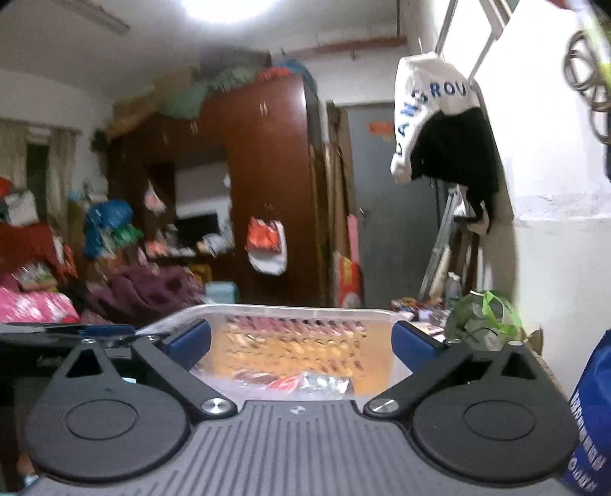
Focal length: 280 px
Check if point (514, 232) is closer to camera than point (378, 232). -> yep
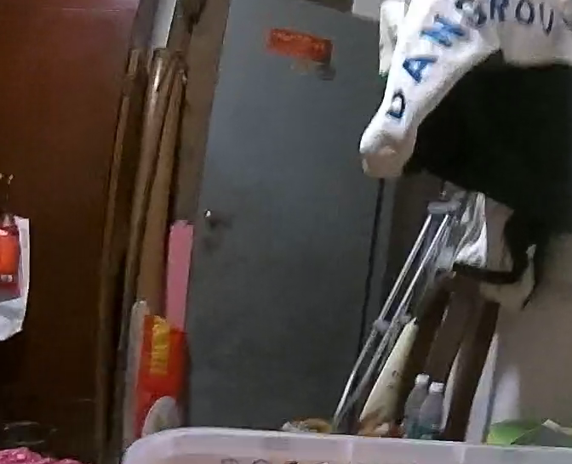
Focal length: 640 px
Check if point (556, 43) is closer to camera than point (197, 330). -> yep
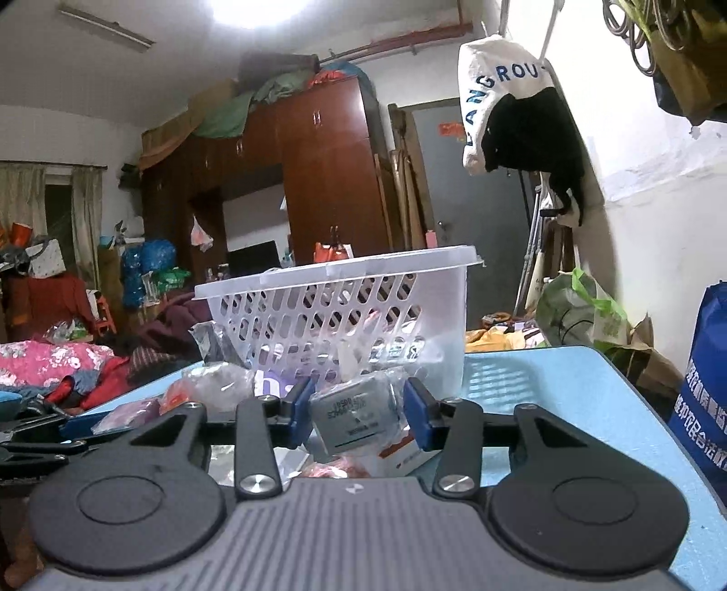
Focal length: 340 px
Check if point (532, 350) is closer to camera than point (533, 203). -> yep
